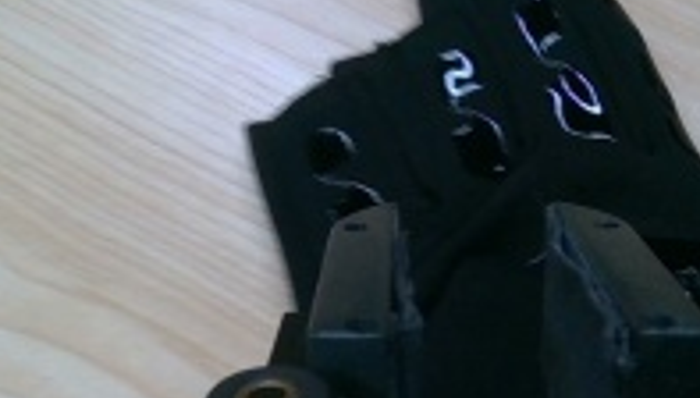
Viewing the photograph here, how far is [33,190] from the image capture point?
19.7 cm

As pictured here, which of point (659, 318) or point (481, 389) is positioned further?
point (481, 389)

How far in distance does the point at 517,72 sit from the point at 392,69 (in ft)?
0.095

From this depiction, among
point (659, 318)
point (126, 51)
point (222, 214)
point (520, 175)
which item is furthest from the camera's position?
point (126, 51)

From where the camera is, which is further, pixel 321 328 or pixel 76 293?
pixel 76 293

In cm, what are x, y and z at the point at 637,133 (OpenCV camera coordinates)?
(6.5, -1.5, 17.0)

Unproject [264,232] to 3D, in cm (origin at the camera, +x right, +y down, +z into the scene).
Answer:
(-2.0, 0.8, 18.6)

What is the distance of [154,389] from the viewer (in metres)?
0.174

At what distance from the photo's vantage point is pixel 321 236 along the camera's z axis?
0.168m

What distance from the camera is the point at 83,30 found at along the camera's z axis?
21.6 cm

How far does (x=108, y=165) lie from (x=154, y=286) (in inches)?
1.39

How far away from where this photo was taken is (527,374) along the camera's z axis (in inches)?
5.68

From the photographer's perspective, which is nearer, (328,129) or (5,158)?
(328,129)

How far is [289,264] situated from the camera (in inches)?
6.77

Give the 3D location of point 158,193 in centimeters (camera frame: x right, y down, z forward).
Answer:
(-4.6, -0.1, 19.3)

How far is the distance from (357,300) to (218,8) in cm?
14.9

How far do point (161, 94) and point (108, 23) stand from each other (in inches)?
1.14

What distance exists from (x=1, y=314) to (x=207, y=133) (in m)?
0.064

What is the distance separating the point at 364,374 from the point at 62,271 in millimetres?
131

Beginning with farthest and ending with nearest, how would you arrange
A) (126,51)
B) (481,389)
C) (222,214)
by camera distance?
(126,51) > (222,214) > (481,389)

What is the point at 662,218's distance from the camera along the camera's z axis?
160 millimetres

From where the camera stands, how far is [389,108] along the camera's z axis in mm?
177

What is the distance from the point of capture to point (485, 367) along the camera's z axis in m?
0.146
